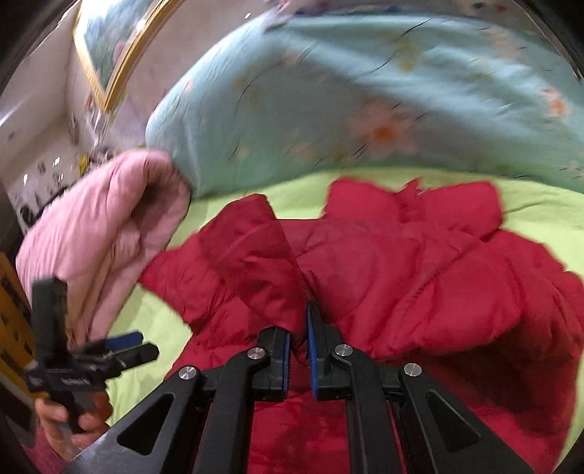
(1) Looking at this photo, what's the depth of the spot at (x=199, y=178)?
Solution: The camera is 52.6 centimeters from the spot at (x=199, y=178).
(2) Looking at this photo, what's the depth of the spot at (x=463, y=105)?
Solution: The camera is 17.6 centimeters from the spot at (x=463, y=105).
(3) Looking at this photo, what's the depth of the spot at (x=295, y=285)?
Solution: The camera is 11.0 centimeters from the spot at (x=295, y=285).
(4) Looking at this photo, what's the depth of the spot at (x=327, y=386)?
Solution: The camera is 6.4 centimeters from the spot at (x=327, y=386).
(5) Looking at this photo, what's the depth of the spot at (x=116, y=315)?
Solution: The camera is 46.8 centimeters from the spot at (x=116, y=315).
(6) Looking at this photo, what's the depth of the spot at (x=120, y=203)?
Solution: The camera is 44.3 centimeters from the spot at (x=120, y=203).
